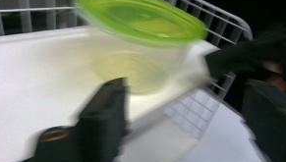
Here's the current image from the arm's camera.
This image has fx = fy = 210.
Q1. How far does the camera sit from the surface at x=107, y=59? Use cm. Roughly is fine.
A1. 18 cm

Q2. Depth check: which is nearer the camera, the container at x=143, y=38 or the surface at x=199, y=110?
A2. The container at x=143, y=38

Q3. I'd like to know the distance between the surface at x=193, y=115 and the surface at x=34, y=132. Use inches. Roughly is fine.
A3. 16 in

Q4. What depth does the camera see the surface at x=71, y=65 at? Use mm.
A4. 211 mm

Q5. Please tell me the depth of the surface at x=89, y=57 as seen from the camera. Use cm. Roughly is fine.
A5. 23 cm

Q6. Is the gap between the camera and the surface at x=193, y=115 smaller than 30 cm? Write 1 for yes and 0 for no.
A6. 0

